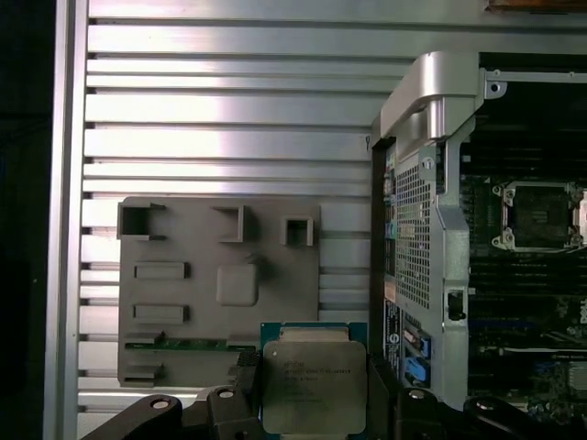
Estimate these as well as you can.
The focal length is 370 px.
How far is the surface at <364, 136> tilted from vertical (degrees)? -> ~90°
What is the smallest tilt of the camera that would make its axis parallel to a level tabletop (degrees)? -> ~87°
